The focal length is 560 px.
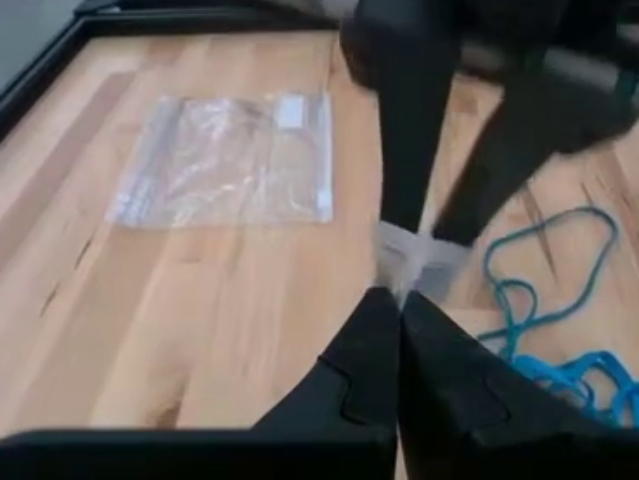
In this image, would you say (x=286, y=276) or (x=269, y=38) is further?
(x=269, y=38)

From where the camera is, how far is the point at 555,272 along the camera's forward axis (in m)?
0.327

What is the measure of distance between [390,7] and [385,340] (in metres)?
0.086

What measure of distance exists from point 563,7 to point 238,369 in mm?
238

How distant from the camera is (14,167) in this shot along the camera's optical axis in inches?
17.94

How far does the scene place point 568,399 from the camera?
268mm

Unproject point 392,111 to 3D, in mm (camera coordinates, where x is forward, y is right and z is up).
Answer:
(139, 18, 32)

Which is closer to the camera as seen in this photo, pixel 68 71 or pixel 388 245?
pixel 388 245

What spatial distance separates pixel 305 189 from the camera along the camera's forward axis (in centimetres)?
40.0

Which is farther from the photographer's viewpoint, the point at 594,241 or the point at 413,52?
the point at 594,241

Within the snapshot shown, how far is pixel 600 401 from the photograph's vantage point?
0.268 metres

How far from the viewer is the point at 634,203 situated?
1.182 feet

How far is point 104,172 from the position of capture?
438 mm

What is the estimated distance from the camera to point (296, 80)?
1.667ft

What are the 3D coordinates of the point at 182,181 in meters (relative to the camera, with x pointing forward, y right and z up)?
(0.421, -0.101, 0.044)

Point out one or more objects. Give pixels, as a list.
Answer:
- flat clear bag (231,160)

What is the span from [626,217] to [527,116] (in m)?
0.268

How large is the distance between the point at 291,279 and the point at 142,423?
0.114 metres
